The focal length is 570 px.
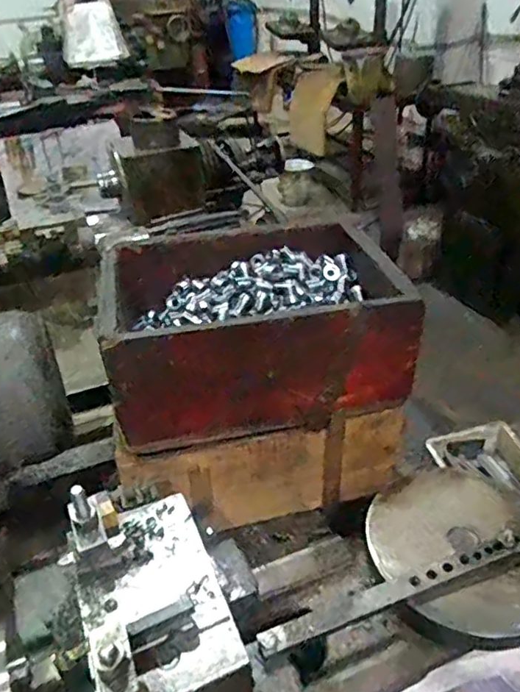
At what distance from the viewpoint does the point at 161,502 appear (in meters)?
0.55

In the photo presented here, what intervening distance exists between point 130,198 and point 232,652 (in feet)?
3.45

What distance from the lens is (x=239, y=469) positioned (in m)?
0.70

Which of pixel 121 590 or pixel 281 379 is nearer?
pixel 121 590

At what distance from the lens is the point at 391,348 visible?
64.3cm

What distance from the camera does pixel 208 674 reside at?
1.397ft

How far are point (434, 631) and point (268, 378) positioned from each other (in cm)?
29.4

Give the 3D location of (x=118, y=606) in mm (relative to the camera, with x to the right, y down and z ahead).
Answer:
(-117, 215, 472)

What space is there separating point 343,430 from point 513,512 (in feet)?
0.67

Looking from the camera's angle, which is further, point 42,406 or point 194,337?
point 42,406

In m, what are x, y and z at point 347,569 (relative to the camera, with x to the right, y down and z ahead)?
(0.089, 0.228, 0.584)

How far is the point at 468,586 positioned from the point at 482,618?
0.089 feet

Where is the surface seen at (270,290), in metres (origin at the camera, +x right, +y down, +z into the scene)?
(0.013, -0.071, 0.723)

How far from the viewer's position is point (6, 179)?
8.594 ft

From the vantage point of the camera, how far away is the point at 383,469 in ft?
2.54

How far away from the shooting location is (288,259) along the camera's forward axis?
0.76 m

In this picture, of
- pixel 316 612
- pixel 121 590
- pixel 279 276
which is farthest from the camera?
pixel 279 276

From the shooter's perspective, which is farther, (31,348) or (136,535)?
(31,348)

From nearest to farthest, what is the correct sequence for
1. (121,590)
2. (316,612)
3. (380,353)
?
(121,590), (316,612), (380,353)

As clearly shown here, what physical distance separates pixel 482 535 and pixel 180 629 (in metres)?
0.32

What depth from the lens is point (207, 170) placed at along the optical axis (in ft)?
4.30

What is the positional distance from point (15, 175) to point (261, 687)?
2.65m

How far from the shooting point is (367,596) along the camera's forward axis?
0.51 m
